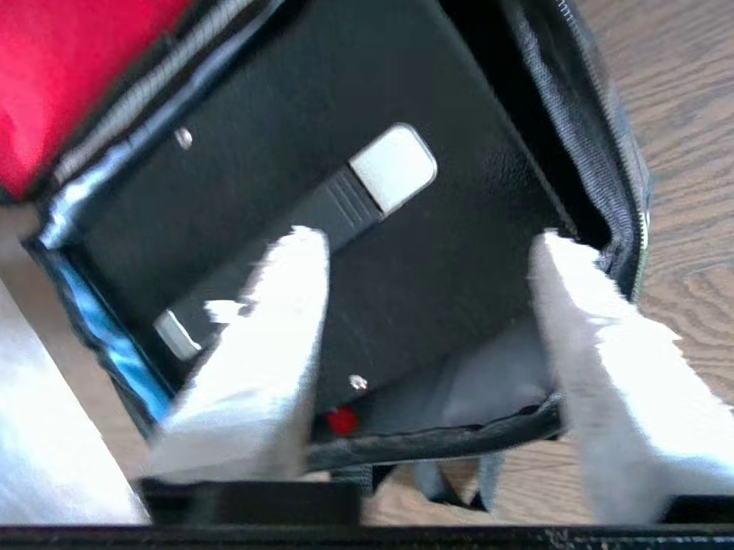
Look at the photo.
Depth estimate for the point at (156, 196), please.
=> The camera is 10.9 inches from the point at (156, 196).
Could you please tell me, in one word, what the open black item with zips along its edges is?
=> Bag
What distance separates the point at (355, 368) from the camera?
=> About 10.3 inches from the camera.
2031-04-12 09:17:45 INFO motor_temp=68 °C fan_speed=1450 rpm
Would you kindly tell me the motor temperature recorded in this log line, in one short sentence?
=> The motor temperature recorded is 68 °C.
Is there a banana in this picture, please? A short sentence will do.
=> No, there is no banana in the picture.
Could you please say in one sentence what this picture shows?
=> Two whitish gripper fingers reach over an open black bag with a long dark object with a silvery end inside it, on a wood-grain surface.
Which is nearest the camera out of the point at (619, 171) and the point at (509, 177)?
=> The nearer one is the point at (619, 171).
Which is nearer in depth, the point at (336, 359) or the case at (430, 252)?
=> The case at (430, 252).
